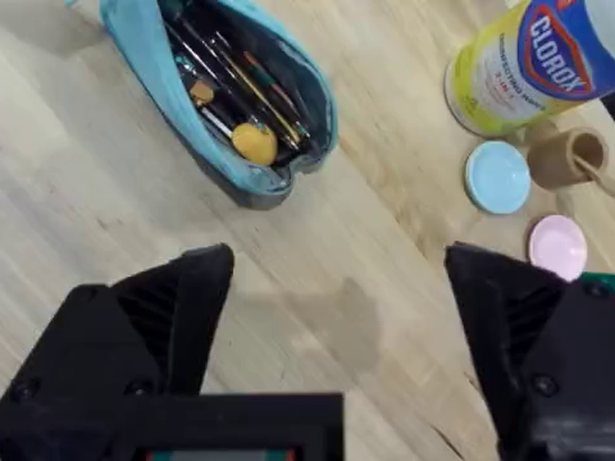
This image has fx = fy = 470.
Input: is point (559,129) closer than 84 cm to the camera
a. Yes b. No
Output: a
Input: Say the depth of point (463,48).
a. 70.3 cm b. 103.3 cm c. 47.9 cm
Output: c
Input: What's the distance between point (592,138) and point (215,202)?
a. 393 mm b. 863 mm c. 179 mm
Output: a
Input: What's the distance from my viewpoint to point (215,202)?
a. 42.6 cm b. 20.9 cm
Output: a
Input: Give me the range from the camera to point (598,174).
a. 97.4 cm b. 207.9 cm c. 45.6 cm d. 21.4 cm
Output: c
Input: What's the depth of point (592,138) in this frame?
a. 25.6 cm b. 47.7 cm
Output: b
